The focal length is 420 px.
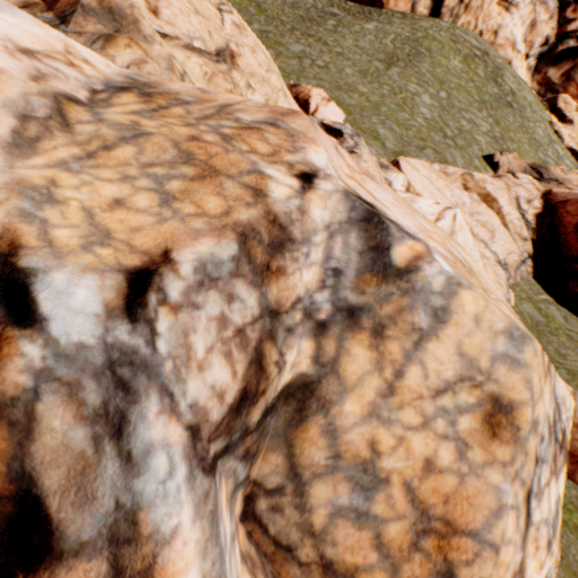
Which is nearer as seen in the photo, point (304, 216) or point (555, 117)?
point (304, 216)

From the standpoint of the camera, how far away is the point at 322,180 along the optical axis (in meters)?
4.02

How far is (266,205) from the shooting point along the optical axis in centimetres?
360

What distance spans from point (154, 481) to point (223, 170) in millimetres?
2488

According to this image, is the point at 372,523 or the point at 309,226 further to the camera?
the point at 372,523

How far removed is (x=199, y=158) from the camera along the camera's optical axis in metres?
3.65

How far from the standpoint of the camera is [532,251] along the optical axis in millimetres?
21059

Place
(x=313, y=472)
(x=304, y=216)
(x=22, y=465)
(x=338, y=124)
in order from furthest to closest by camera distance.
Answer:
1. (x=338, y=124)
2. (x=313, y=472)
3. (x=304, y=216)
4. (x=22, y=465)

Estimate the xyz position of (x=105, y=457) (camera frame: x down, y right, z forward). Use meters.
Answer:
(0.92, -1.02, 2.32)

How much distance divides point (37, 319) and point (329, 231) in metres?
2.62

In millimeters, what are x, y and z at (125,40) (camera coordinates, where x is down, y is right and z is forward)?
(-6352, -4172, 9694)

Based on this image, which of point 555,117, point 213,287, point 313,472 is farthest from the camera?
point 555,117

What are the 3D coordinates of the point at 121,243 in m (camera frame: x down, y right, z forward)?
(-0.34, -1.25, 2.97)

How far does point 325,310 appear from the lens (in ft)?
13.5

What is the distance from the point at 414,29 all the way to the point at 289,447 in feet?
125

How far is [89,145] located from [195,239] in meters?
1.43

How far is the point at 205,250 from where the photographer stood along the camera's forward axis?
3.15 metres

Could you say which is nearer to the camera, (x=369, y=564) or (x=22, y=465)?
(x=22, y=465)

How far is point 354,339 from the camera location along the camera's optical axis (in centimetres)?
421

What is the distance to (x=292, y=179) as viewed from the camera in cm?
389

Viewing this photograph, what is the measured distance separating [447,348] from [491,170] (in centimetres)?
2480

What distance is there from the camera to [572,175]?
26.5m

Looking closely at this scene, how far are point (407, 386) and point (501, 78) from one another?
4079 centimetres
